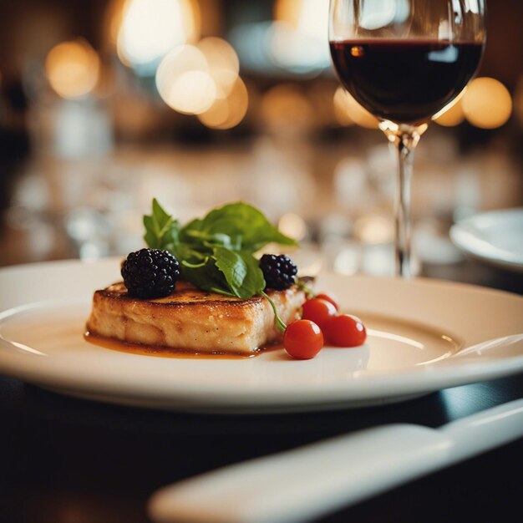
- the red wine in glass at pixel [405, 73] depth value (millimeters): 540
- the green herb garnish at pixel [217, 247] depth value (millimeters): 537
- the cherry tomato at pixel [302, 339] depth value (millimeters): 497
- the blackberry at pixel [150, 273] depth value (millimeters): 521
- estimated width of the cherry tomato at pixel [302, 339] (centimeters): 1.7
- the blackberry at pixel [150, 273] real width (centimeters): 2.5
